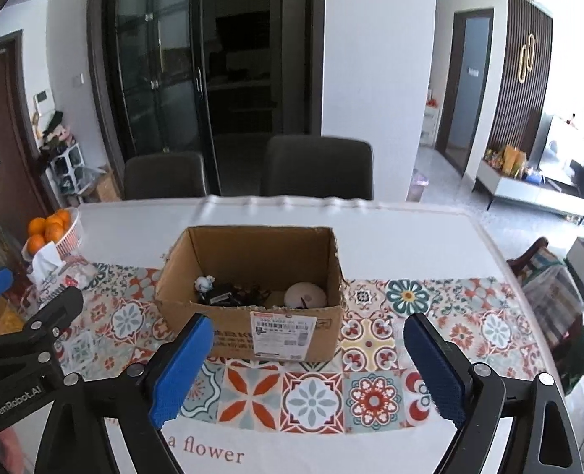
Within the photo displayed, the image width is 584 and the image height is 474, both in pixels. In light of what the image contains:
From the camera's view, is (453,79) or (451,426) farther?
(453,79)

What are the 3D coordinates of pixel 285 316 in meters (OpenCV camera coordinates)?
(-0.008, 0.087, 0.276)

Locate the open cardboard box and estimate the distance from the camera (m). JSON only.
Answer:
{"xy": [263, 334], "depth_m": 0.307}

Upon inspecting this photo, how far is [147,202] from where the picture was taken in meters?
0.766

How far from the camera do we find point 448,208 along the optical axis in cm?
68.9

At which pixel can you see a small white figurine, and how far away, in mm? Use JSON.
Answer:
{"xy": [205, 283], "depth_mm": 411}

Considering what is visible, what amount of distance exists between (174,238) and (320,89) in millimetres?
1112

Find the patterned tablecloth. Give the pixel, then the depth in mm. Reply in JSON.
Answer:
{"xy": [313, 401], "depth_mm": 320}

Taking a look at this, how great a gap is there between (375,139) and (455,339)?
4.265 feet

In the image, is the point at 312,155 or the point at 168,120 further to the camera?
the point at 168,120

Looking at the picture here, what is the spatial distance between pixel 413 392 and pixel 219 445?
299mm

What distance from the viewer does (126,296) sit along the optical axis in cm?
47.1

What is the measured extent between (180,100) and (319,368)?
5.657ft

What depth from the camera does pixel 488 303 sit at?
41.8 cm

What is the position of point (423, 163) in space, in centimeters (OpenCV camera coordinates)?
(158.4, -91.3, 277.5)

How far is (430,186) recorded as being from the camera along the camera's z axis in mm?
2339

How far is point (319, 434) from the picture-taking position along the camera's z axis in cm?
27.9

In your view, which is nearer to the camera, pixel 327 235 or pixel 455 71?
pixel 327 235

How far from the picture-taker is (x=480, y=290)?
1.471ft

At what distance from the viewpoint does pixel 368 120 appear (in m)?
1.329
